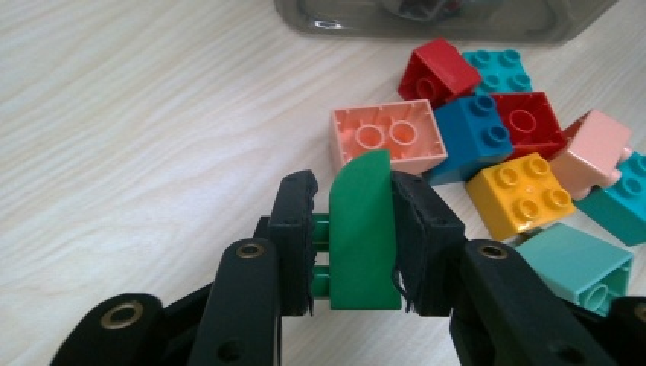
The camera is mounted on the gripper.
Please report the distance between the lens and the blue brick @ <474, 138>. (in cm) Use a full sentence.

The distance between the lens and the blue brick @ <474, 138> is 14.7 cm.

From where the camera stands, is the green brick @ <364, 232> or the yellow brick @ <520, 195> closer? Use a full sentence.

Between the yellow brick @ <520, 195> and the green brick @ <364, 232>, the nearer to the camera turns out to be the green brick.

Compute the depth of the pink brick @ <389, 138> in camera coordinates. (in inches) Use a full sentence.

Measured from the camera, the pink brick @ <389, 138> is 6.1 in away.

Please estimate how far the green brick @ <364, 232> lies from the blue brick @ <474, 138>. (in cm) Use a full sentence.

The estimated distance from the blue brick @ <474, 138> to the green brick @ <364, 232> is 8.3 cm.

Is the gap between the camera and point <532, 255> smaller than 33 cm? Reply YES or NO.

YES

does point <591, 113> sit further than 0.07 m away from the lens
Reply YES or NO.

YES

